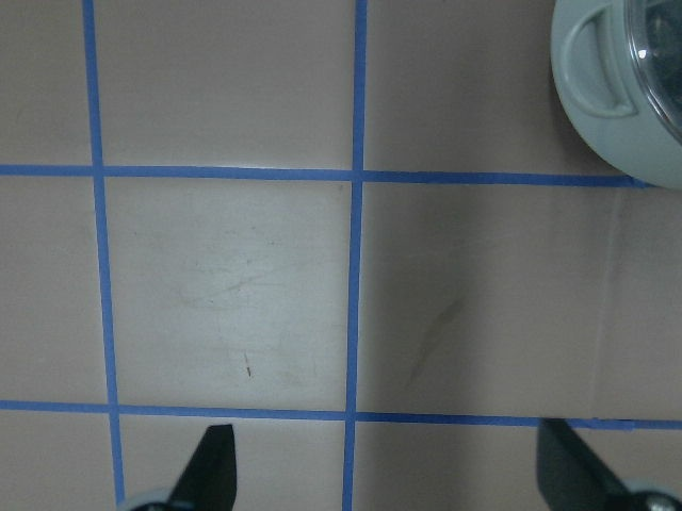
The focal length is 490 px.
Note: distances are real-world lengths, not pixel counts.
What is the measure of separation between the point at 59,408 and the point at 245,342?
0.681 feet

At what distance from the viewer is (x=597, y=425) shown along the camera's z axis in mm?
491

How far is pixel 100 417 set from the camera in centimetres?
50.2

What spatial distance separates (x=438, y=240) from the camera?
1.510 ft

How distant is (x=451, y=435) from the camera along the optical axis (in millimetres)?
497

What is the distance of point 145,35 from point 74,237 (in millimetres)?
198

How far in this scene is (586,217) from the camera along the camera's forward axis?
1.487ft

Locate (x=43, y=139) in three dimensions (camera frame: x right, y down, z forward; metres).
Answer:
(-0.278, -0.105, 0.451)

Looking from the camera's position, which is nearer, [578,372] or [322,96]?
[322,96]

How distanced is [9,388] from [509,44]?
1.916 feet

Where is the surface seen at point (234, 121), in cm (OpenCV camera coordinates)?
(-10.0, -12.0, 44.4)

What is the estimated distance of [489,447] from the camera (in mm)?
498

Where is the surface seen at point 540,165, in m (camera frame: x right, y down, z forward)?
(0.176, -0.081, 0.445)

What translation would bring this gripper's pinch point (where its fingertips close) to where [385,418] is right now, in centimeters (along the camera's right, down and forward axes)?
(2.8, 10.7, 33.4)

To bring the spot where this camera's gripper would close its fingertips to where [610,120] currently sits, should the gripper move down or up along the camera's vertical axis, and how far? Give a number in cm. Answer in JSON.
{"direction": "up", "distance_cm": 15.2}

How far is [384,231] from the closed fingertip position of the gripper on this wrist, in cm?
31.1

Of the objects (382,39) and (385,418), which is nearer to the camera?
(382,39)

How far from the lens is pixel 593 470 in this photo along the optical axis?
11.5 centimetres

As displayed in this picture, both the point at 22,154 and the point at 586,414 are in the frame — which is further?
the point at 586,414

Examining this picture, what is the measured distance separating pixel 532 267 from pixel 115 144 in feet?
1.319

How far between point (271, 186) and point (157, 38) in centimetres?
16.2

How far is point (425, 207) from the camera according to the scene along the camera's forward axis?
45.5cm

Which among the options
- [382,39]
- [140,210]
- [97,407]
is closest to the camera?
[382,39]

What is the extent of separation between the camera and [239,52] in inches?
17.05

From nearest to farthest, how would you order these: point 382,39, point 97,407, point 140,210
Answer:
1. point 382,39
2. point 140,210
3. point 97,407

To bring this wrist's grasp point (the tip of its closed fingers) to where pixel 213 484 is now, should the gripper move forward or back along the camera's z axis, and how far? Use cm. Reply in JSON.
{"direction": "back", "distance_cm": 3.7}

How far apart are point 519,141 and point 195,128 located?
292 mm
